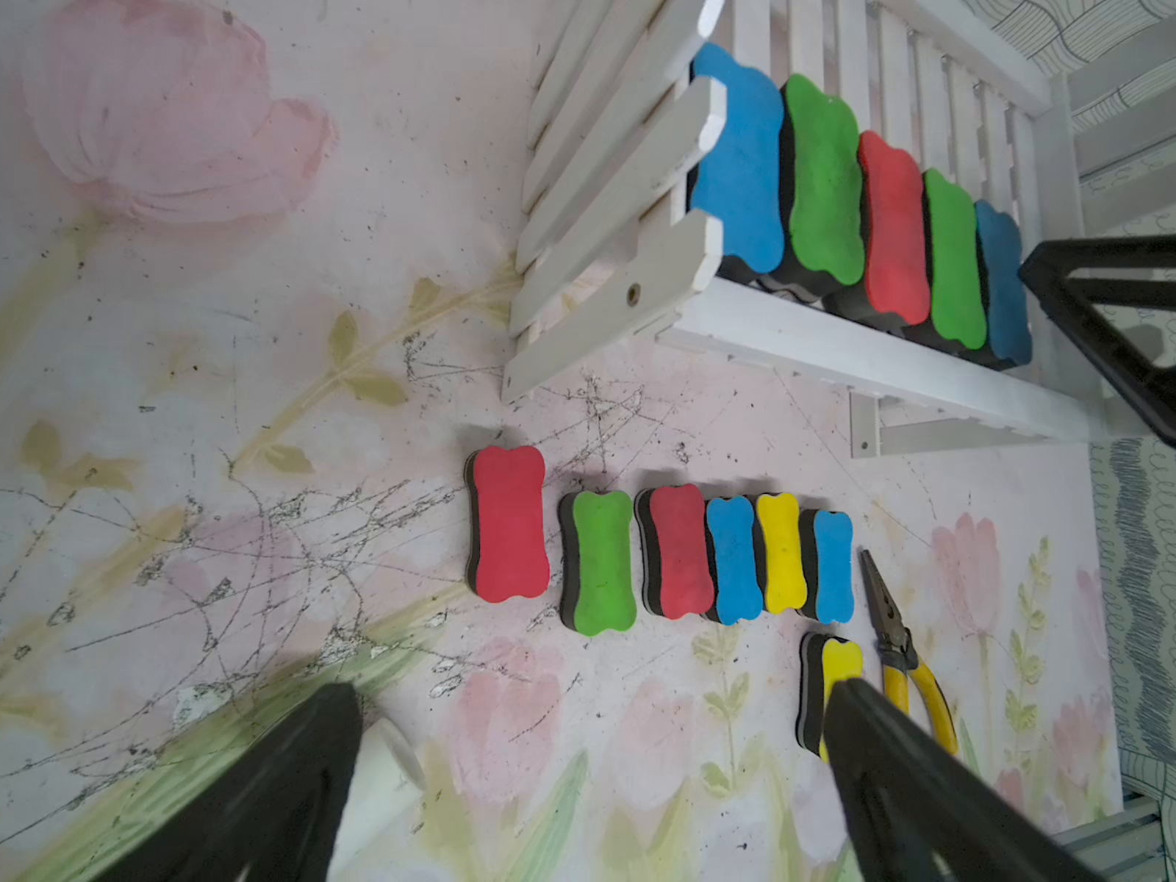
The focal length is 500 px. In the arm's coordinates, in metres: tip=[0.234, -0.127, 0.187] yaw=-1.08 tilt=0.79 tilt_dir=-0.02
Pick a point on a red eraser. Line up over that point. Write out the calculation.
Red eraser: pixel (506, 472)
Going straight down, the gripper lands at: (442, 605)
Offset right in the image ~ 0.024 m
Offset up in the image ~ 0.061 m
Image right, in the arm's axes = (cos(yaw), sin(yaw)) = (cos(-1.08), sin(-1.08)) = (0.471, -0.882)
Image up, in the arm's axes = (-sin(yaw), cos(yaw)) = (0.882, 0.471)
Move = offset right * image right + offset up * image up = 0.024 * (0.471, -0.882) + 0.061 * (0.882, 0.471) = (0.065, 0.008) m
New position = tip + move = (0.234, -0.127) + (0.065, 0.008) = (0.299, -0.119) m
Distance to move = sqrt(0.065**2 + 0.008**2) = 0.065 m
Lined up to begin with (within 0.02 m)? 0.065 >= 0.02, so no
